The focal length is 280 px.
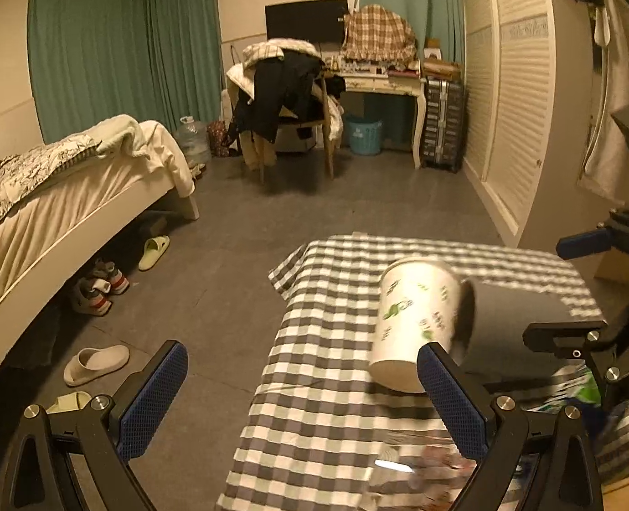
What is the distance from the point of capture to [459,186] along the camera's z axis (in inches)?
69.23

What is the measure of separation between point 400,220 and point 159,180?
1210 millimetres

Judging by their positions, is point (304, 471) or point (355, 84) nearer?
point (304, 471)

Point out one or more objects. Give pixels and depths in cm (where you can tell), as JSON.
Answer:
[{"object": "grey cup", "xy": [522, 317], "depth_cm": 15.5}, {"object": "wardrobe", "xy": [517, 89]}, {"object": "clear glass", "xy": [417, 490]}, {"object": "bed", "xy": [38, 207]}, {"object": "checked tablecloth", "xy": [326, 408], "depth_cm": 17.9}]

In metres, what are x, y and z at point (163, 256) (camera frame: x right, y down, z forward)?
(-0.721, 0.001, 1.213)

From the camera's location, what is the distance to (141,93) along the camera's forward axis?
2.339 m

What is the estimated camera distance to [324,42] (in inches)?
75.19

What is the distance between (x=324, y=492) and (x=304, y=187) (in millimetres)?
1732

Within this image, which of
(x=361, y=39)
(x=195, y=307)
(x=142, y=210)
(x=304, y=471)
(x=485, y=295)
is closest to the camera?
(x=304, y=471)

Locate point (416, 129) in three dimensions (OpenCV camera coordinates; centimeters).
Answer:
(77.1, -94.4, 185.5)

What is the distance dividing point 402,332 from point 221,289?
0.959 meters

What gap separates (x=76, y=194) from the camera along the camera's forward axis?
72.5 centimetres

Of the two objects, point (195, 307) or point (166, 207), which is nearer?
point (195, 307)

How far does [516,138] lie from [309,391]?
4.999ft

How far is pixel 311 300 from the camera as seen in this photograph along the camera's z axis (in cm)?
26.2

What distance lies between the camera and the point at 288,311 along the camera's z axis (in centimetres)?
25.8

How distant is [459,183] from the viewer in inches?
70.70

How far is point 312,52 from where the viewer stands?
125.8cm
